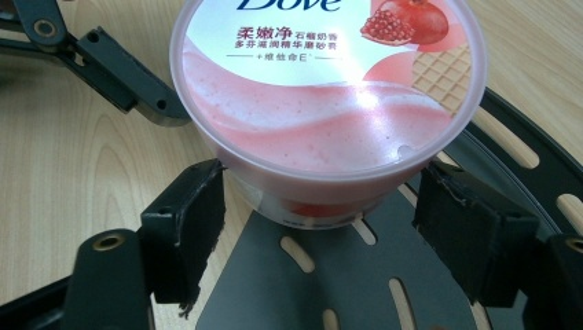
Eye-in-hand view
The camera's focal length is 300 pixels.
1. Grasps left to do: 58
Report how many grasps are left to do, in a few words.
58 grasps
2. What's the distance from my viewpoint to point <63, 223>?
about 17.7 cm
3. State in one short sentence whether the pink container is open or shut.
The pink container is shut.
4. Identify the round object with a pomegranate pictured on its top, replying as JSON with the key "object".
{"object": "tub of Dove body scrub"}
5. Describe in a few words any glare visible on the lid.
Small bright reflections
